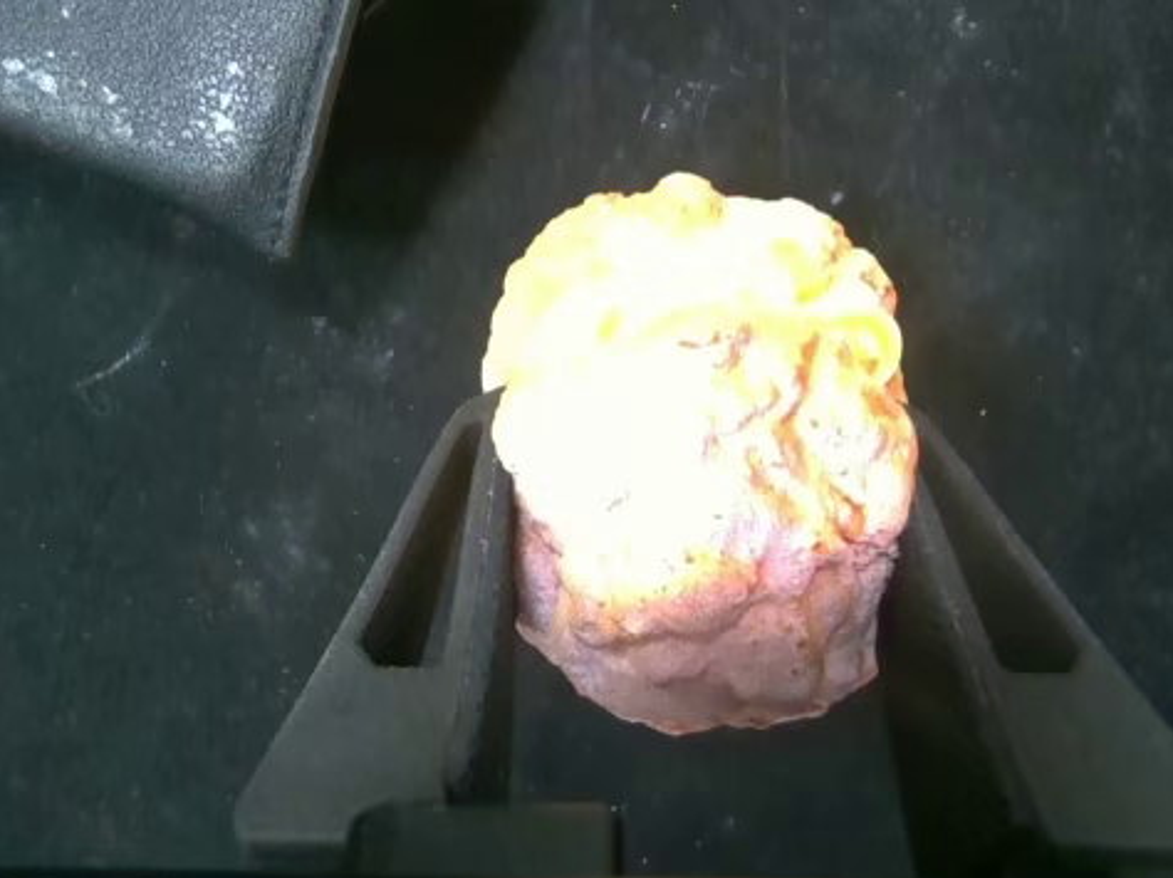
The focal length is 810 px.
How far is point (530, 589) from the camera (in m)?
0.100
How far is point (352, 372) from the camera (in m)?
0.140
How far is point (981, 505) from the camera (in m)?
0.098
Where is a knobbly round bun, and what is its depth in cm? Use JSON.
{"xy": [706, 436], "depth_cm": 9.1}
